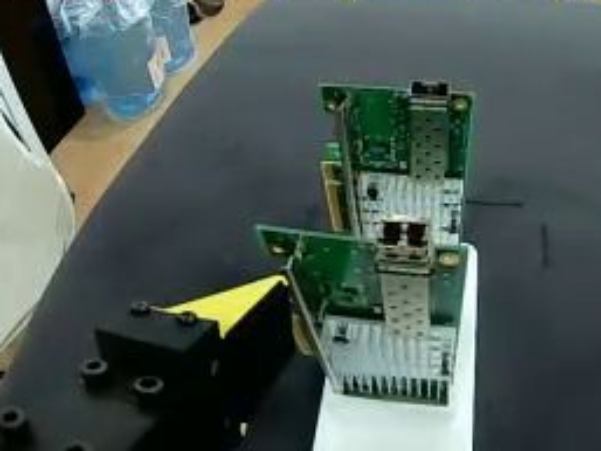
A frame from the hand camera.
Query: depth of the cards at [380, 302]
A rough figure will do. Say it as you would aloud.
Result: Seven inches.
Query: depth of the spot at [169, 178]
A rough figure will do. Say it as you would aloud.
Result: Sixteen inches.
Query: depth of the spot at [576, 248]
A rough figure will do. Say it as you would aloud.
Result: Eleven inches.
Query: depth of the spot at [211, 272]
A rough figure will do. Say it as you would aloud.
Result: Thirteen inches.
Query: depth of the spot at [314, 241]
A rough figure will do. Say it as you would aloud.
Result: Six inches.
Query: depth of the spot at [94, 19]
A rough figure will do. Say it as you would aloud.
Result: Sixty-three inches.
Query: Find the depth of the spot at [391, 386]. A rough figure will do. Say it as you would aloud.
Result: Nine inches.
